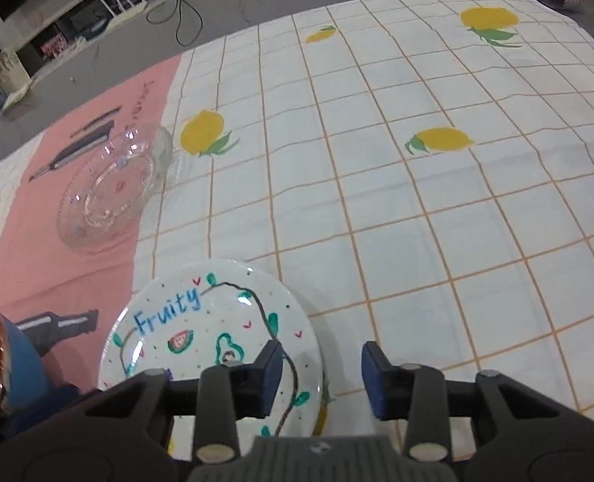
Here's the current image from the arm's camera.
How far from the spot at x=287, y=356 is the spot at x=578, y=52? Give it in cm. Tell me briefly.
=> About 43.3cm.
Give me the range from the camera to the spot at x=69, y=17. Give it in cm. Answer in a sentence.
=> The depth is 127.3cm.
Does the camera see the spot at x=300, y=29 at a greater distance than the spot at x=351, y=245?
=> Yes
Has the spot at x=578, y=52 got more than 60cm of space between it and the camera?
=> No
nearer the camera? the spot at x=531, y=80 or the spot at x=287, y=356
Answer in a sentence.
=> The spot at x=287, y=356 is closer to the camera.
